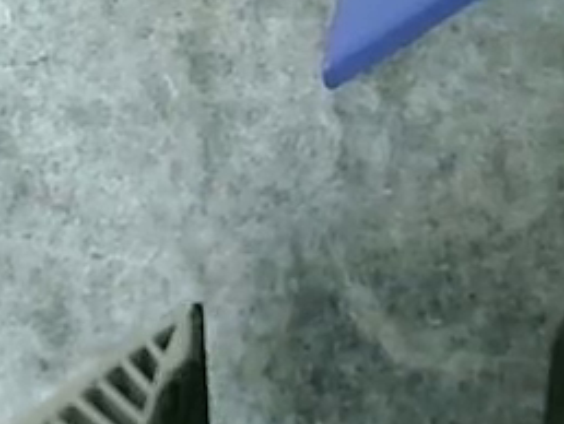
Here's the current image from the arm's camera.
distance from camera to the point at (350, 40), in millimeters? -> Measured from the camera, the point at (350, 40) is 137 mm away.
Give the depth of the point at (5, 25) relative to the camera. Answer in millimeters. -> In this image, the depth of the point at (5, 25) is roughly 157 mm.
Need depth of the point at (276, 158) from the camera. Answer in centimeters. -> From the viewpoint of this photo, the point at (276, 158) is 14.2 cm away.
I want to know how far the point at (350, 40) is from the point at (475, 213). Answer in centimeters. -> The vector from the point at (350, 40) to the point at (475, 213) has a length of 2.9 cm.
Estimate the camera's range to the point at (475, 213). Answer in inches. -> In this image, the depth of the point at (475, 213) is roughly 5.3 in.
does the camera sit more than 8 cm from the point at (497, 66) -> Yes
